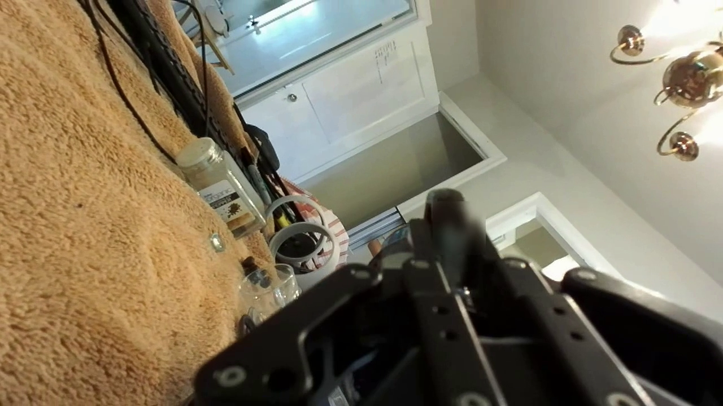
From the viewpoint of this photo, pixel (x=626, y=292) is 11 centimeters away.
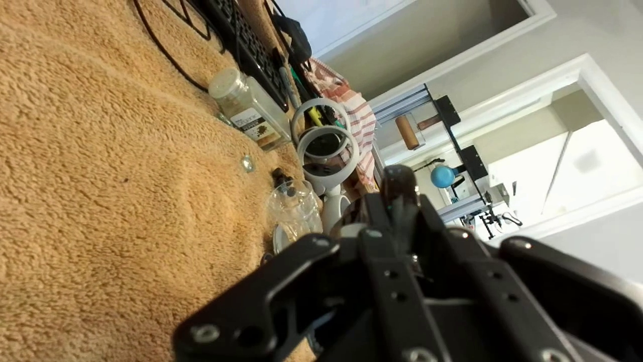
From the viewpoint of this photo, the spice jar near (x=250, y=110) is 39 centimeters away.
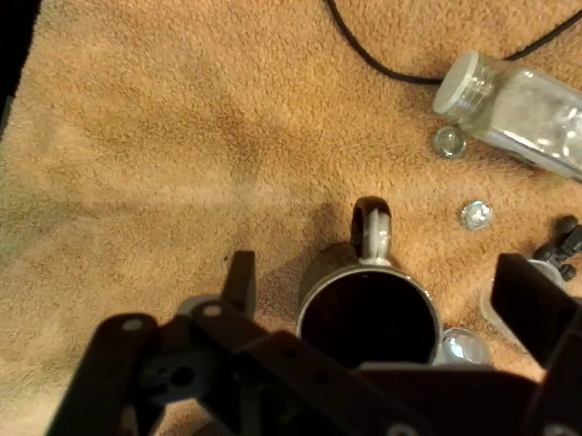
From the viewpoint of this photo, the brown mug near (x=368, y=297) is 26 centimeters away.
